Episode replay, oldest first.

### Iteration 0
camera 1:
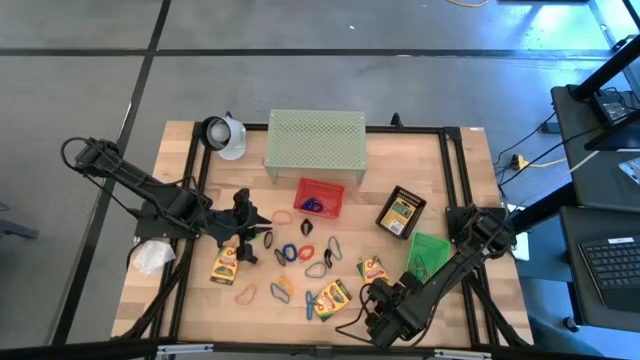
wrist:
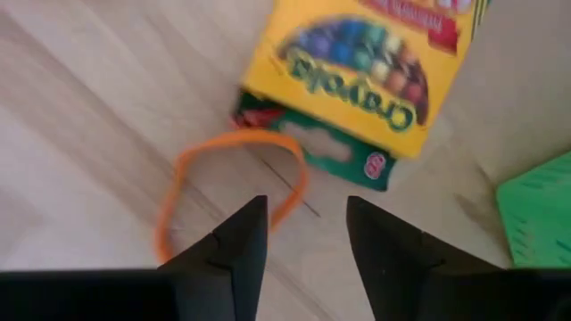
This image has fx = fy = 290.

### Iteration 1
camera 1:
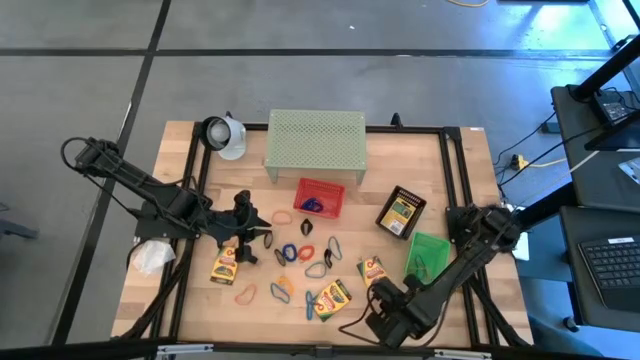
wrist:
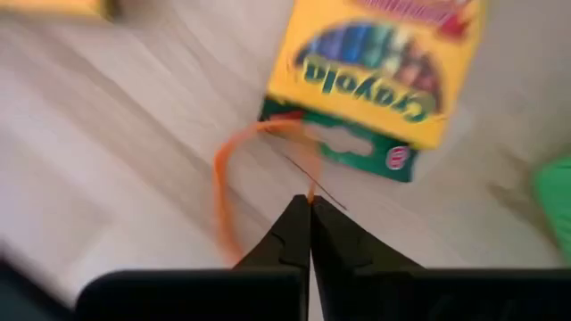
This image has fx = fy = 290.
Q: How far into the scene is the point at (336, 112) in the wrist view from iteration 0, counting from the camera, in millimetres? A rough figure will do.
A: approx. 102 mm
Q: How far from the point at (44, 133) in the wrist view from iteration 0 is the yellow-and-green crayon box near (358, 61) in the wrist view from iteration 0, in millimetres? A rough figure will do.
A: approx. 112 mm
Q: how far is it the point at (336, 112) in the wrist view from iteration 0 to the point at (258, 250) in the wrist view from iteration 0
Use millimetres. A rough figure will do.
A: approx. 54 mm
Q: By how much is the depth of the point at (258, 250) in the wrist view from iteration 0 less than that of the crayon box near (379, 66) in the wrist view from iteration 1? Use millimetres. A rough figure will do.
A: 28 mm
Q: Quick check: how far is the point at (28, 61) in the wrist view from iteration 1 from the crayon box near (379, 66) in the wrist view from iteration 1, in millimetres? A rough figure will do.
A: approx. 145 mm
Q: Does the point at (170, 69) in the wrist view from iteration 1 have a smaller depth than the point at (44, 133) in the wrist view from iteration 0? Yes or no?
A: no
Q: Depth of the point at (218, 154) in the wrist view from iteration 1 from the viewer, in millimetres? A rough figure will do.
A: approx. 126 mm
